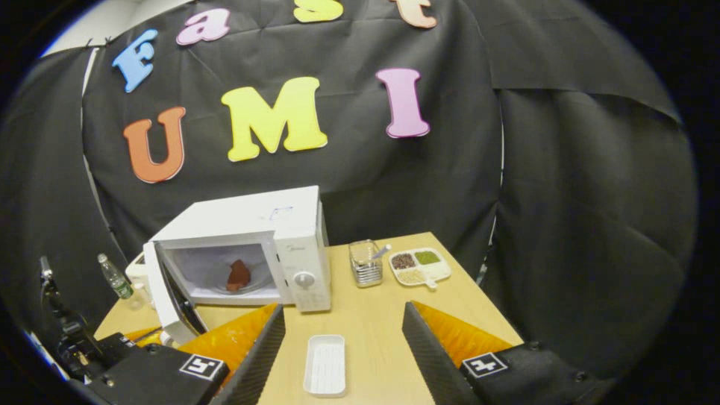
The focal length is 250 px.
<question>Does the microwave located at (273, 220) appear closer to the camera than the divided snack plate located at (420, 266) in this picture?</question>
<answer>yes</answer>
<question>how far apart the divided snack plate located at (420, 266) and point (210, 324)</question>
<answer>Approximately 605 mm.</answer>
<question>point (527, 259) vs point (270, 282), which is further away</question>
<answer>Point (527, 259) is the farther one.</answer>
<question>Give me the range from the camera to the white tray located at (325, 365).</question>
<answer>The white tray located at (325, 365) sits about 347 mm away.</answer>
<question>hey which is further back, point (186, 295) or point (135, 254)</question>
<answer>Point (135, 254) is deeper.</answer>
<question>How far are the microwave located at (273, 220) and the white tray located at (325, 365) from each other?</question>
<answer>Just about 359 mm.</answer>
